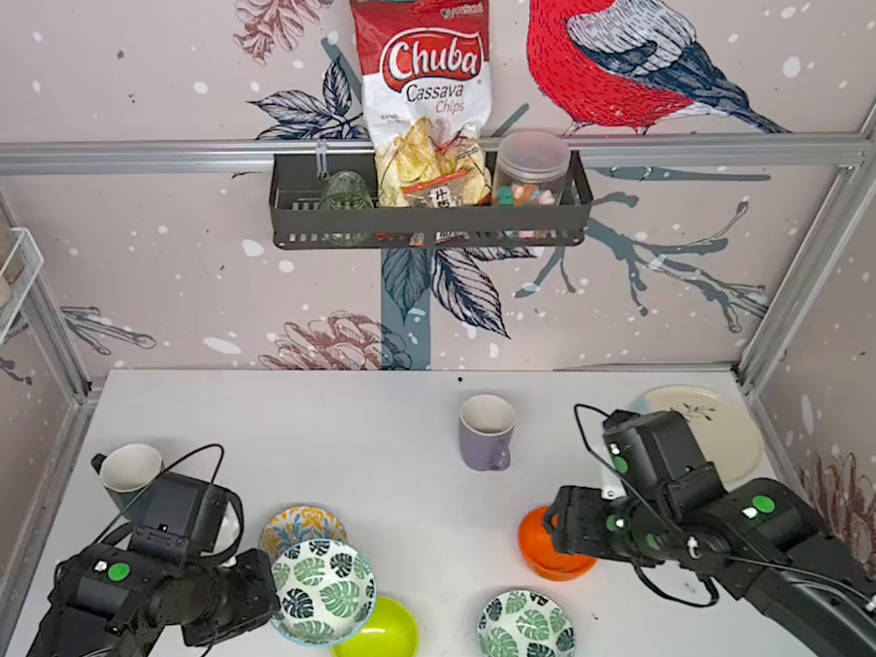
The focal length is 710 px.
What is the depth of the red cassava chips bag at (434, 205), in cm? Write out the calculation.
Real size ~ 15.0 cm
Opposite edges: (377, 206), (491, 204)
Size in the image = sqrt((491 - 377)**2 + (206 - 204)**2) = 114 px
Depth = focal length * real size / size in the image = 710 * 15.0 / 114 = 93.4 cm
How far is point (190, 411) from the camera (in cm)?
119.6
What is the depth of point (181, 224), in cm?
106.8
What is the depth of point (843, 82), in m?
0.91
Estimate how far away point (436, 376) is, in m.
1.27
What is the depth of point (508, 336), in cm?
124.5
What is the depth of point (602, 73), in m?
0.90
